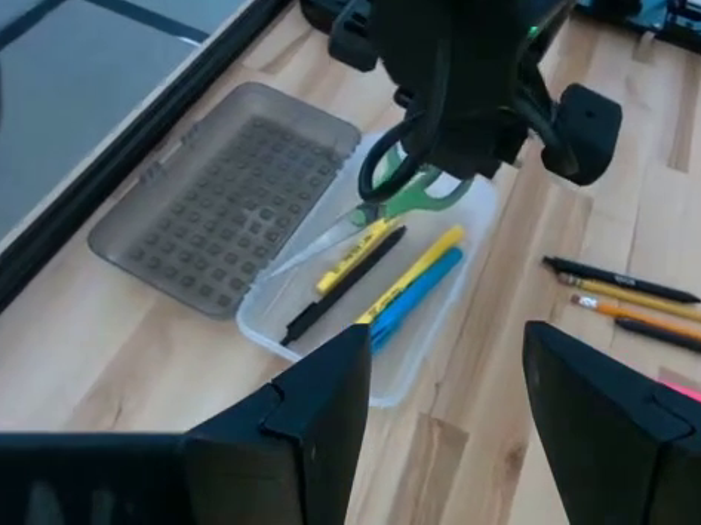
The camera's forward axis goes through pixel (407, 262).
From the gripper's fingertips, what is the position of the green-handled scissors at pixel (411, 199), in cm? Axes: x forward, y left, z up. 21.9, 0.7, 6.2
